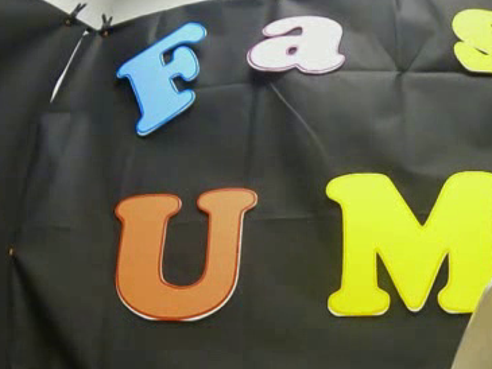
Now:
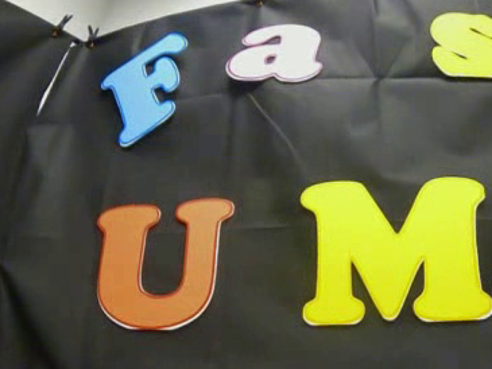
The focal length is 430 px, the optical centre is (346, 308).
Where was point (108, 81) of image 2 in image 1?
[124, 70]
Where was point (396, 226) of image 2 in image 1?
[421, 219]
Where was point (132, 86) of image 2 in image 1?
[150, 75]
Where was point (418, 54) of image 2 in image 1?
[440, 49]
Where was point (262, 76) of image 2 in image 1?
[284, 66]
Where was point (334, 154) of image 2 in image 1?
[358, 146]
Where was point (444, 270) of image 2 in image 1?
[467, 262]
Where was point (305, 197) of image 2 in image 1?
[329, 188]
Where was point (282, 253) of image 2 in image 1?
[306, 244]
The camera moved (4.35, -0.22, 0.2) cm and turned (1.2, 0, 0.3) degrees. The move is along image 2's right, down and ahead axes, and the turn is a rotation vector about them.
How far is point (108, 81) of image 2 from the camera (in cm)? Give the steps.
In image 1: (124, 70)
Lens distortion: too large to triangulate
Estimated depth ≈ 76.1 cm
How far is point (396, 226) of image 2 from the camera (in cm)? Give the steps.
In image 1: (421, 219)
Lens distortion: too large to triangulate
Estimated depth ≈ 73.2 cm
